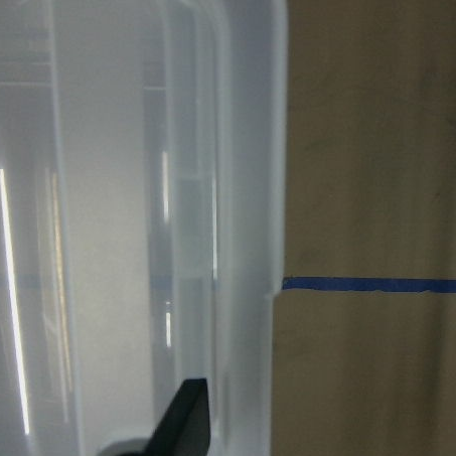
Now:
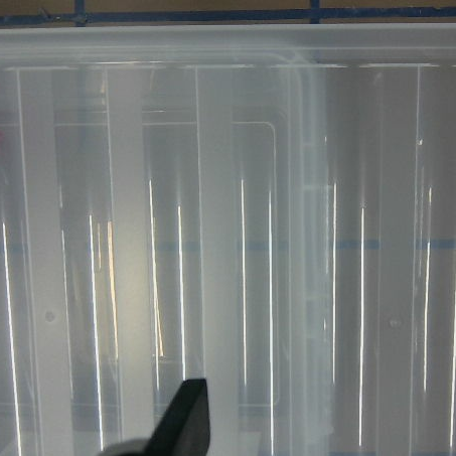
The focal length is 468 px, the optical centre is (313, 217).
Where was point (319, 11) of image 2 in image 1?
out of view
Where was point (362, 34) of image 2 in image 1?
out of view
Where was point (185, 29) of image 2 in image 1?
out of view
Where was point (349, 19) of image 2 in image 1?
out of view
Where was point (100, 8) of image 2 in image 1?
out of view
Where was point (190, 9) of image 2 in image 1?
out of view
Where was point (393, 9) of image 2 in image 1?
out of view
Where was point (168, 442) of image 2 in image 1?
on the gripper
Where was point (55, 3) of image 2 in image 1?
out of view
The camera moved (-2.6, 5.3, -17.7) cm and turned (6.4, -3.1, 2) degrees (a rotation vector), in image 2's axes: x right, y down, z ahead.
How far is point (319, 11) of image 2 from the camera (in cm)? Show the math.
Match in image 1: out of view, so can't triangulate
Depth ~ 47.7 cm
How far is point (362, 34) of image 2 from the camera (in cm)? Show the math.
Match in image 1: out of view, so can't triangulate
Depth ~ 30.4 cm
